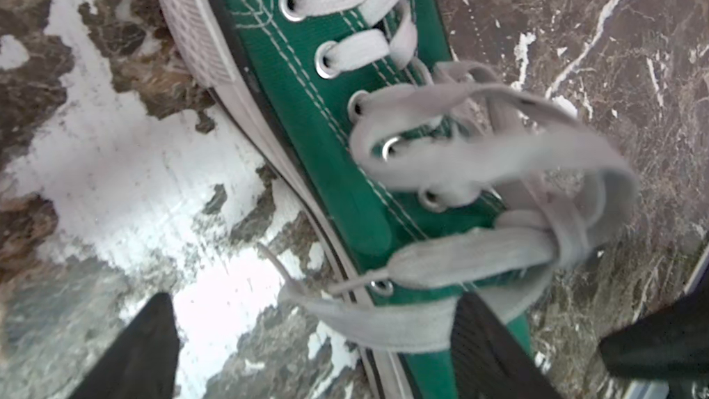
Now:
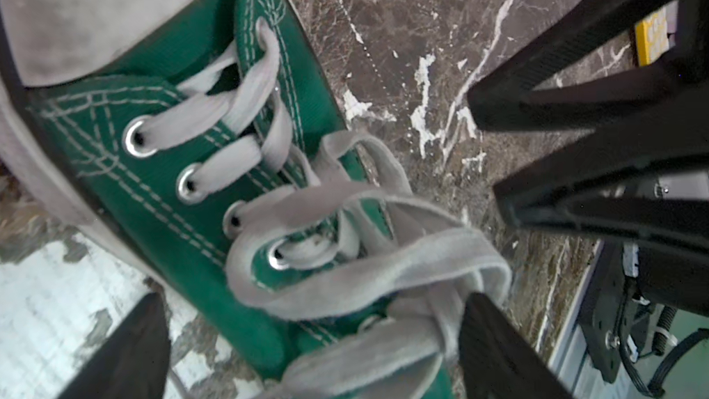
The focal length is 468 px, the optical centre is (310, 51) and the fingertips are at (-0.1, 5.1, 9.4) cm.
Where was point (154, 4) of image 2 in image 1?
out of view
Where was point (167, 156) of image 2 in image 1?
[313, 24]
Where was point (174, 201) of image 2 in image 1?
[312, 70]
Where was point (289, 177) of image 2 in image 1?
[410, 78]
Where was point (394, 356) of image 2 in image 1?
[505, 257]
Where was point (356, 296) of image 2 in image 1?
[483, 170]
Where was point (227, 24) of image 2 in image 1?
out of view
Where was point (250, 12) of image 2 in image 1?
out of view
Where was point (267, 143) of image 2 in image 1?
[394, 41]
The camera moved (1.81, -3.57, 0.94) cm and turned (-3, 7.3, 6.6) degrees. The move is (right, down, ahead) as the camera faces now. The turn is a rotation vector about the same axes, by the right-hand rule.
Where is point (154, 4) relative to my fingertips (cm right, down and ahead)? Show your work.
Match in image 1: out of view, so can't triangulate
Estimated depth ~ 11.2 cm
Right of the camera = (x - centre x) * depth / focal length = (154 - 310) * 11.2 / 468 = -3.7 cm
Down from the camera = (y - centre y) * depth / focal length = (4 - 51) * 11.2 / 468 = -1.1 cm
Offset = (right, down, depth) - fingertips = (-3.7, -1.1, 11.2) - (-0.1, 5.1, 9.4) = (-3.6, -6.2, 1.8) cm
Between the fingers? no
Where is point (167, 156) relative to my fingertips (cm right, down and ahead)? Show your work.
Match in image 1: (313, 24)
Lens distortion: small
Corrected for the turn = (313, 24) rotated by (3, -7.3, -6.6) degrees = (248, 2)
Parallax in y = 2 - 156 = -154 px
Pixels from centre = 2 - 51 = -49 px
Depth = (focal length * move down - pixels from centre * move ahead) / parallax = (468 * (-3.57) - (-49) * 0.94) / (-154) = (-1670.76 - (-46.06)) / (-154) = -1624.7 / (-154) = 10.6 cm
Right of the camera ~ -3.2 cm
Down from the camera ~ 2.2 cm
Offset = (right, down, depth) - fingertips = (-3.2, 2.2, 10.6) - (-0.1, 5.1, 9.4) = (-3.1, -2.9, 1.2) cm
Between the fingers? no
